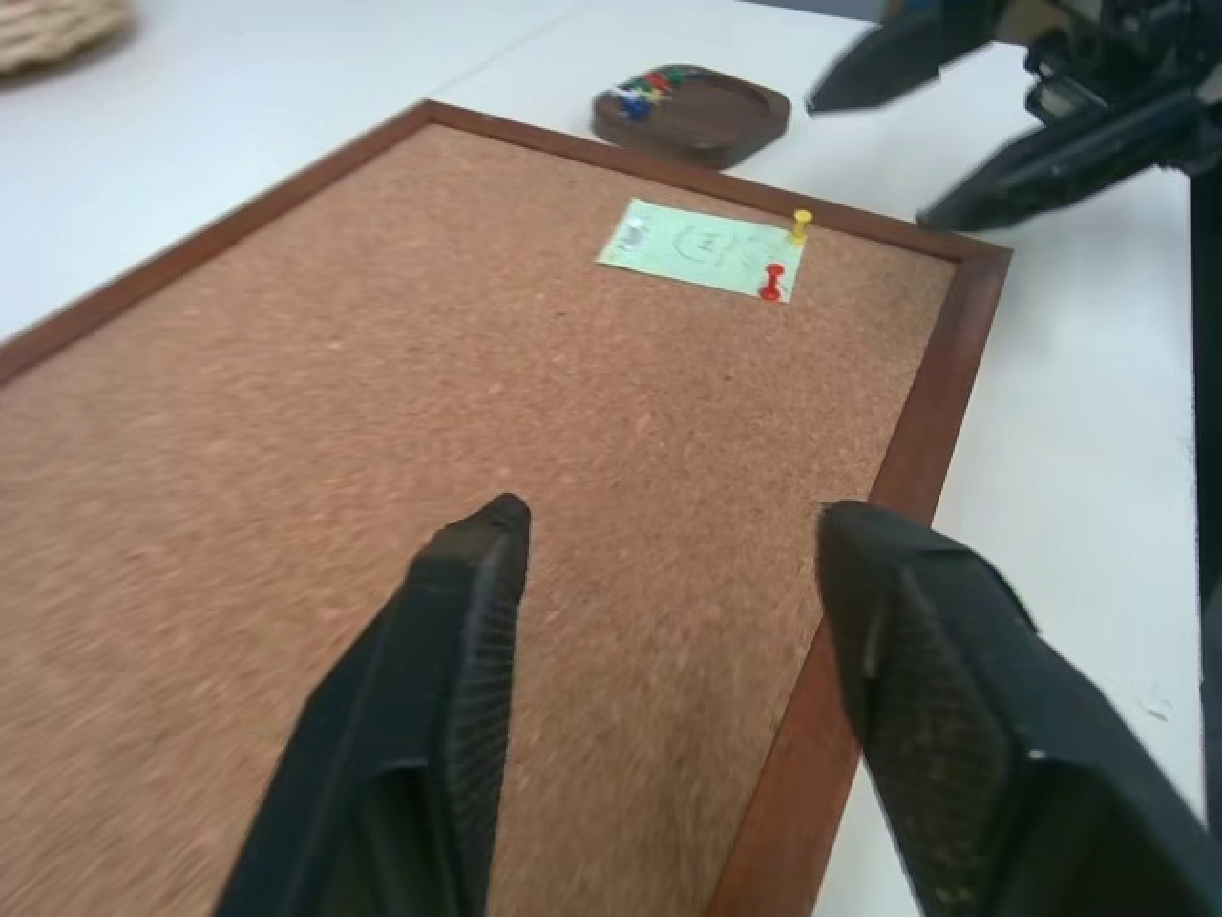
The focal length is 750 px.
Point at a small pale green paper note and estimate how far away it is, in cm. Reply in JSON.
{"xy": [718, 253], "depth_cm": 29.7}
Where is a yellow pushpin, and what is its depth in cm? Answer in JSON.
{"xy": [804, 218], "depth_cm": 29.7}
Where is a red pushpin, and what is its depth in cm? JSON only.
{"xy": [770, 291], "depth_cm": 27.8}
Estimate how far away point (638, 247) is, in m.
0.298
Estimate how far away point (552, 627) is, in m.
0.181
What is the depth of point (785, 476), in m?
0.216
